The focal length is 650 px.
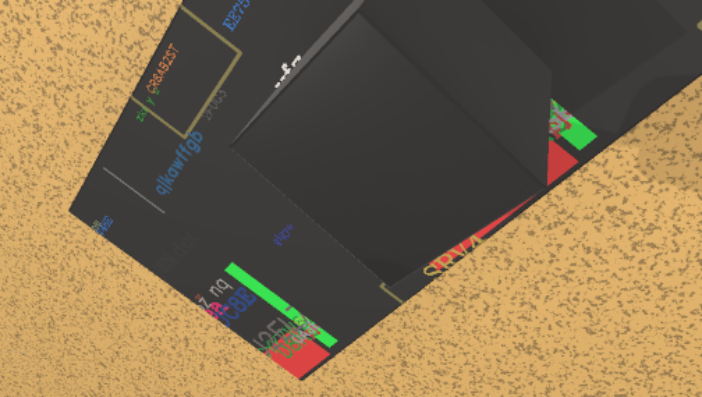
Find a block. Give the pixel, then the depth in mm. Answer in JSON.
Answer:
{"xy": [407, 120], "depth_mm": 98}

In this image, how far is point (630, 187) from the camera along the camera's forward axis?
0.571 ft

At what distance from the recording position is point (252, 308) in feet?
0.648

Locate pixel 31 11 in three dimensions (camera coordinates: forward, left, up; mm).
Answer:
(191, 98, 57)

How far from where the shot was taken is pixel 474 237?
161mm

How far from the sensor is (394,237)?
111mm

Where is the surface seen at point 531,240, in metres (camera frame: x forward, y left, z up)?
(0.191, -0.051, -0.012)

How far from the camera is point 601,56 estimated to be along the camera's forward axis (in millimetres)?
129

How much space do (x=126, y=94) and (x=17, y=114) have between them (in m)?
0.048

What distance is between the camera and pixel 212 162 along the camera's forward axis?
16.9 cm

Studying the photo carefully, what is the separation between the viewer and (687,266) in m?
0.183

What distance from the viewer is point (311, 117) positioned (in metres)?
0.102
